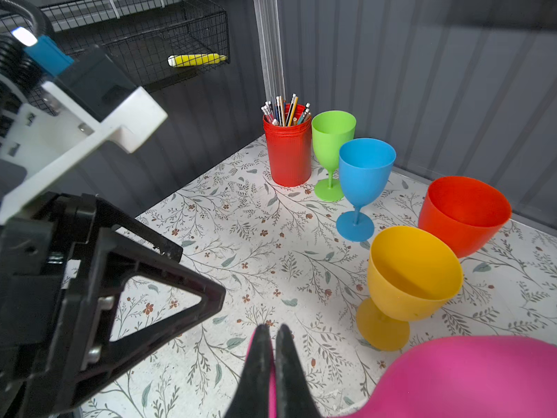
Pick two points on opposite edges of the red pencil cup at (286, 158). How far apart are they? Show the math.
Actual size ≈ 14.4 cm
Endpoints: (286, 186), (287, 126)
Apparent size = √((287 - 286)² + (186 - 126)²) = 60 px
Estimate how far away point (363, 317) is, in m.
0.36
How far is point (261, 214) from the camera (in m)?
0.54
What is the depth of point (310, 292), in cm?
40.4
